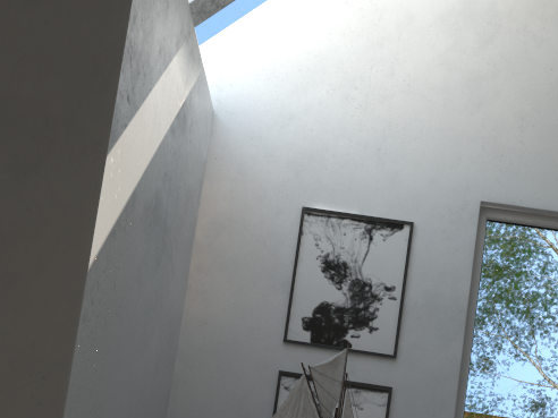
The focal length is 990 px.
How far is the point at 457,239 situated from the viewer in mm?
4198

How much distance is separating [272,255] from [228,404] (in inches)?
25.9

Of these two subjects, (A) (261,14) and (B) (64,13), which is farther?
(A) (261,14)

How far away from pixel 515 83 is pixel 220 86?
4.13 ft

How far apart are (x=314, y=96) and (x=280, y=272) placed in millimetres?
779

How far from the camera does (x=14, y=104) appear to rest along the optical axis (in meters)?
2.46

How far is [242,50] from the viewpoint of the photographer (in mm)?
4419

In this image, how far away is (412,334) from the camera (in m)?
4.10

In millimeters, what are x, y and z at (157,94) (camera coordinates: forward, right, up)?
(2998, -356, 332)

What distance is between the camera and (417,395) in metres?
4.04

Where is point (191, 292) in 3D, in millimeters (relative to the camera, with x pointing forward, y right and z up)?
(4160, -371, -354)

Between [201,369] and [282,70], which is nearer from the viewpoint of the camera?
[201,369]

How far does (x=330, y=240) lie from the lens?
420 centimetres

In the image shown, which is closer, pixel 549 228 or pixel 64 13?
pixel 64 13

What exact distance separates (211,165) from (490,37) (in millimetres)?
1321

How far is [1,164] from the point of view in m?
2.43

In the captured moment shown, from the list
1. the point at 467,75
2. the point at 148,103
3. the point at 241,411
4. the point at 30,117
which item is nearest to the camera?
the point at 30,117

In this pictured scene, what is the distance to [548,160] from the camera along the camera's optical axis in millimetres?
4277

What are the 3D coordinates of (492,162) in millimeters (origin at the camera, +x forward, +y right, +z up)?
(4280, 906, 189)

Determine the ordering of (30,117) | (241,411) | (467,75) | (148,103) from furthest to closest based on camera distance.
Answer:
(467,75) → (241,411) → (148,103) → (30,117)

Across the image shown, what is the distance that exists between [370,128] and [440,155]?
0.32 m

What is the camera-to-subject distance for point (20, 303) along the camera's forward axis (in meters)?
2.34

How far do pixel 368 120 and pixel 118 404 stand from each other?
1.91 metres
